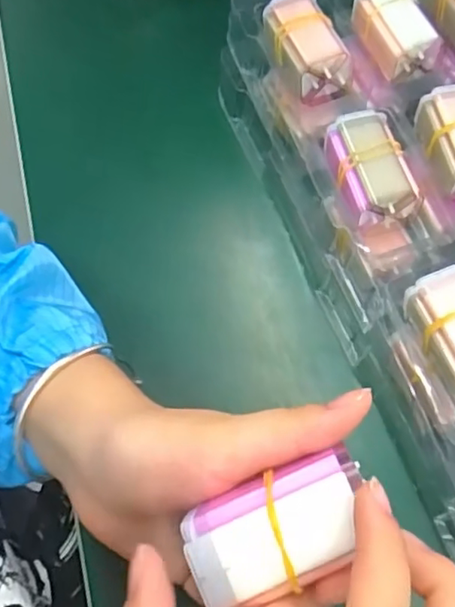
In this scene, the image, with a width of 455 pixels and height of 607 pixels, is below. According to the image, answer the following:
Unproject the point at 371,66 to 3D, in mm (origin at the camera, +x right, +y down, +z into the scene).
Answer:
(91, -147, 349)

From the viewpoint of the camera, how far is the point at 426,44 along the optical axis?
32.5cm

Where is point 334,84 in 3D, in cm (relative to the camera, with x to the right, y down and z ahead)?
(6.4, -13.0, 33.7)

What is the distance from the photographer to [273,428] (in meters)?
0.20

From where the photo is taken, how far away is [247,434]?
0.20 metres

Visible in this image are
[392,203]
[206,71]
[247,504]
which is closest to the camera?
[247,504]

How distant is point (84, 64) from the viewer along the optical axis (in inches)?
25.82

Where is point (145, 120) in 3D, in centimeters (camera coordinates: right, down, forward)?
(-9.1, -21.4, 68.9)

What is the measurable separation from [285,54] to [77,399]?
0.23m

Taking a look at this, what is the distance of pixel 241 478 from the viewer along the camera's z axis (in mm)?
202

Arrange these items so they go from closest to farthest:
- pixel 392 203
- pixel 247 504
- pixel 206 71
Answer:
pixel 247 504
pixel 392 203
pixel 206 71

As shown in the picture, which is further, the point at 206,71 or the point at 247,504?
the point at 206,71

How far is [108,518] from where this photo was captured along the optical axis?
0.23 m

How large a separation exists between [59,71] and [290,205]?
1.510 ft

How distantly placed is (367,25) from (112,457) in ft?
0.97

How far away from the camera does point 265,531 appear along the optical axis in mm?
183

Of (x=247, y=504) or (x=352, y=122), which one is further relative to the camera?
(x=352, y=122)

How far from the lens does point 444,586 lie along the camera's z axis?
0.541ft

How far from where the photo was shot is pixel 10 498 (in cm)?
30.1

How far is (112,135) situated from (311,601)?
64.7cm

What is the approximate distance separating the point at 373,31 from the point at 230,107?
10.7cm

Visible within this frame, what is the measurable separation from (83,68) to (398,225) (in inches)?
18.87
